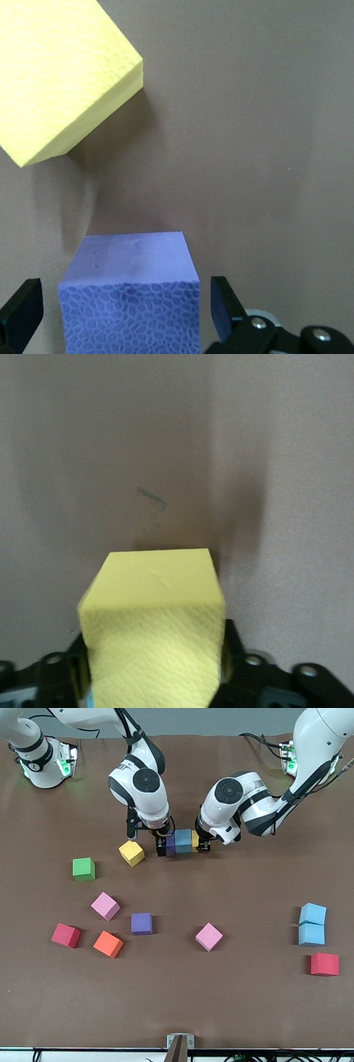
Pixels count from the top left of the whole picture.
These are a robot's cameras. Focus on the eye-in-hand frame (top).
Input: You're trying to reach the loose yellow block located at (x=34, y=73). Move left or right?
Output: left
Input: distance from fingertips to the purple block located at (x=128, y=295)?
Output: 4.9 cm
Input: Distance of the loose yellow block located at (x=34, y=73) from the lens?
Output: 10.0 cm
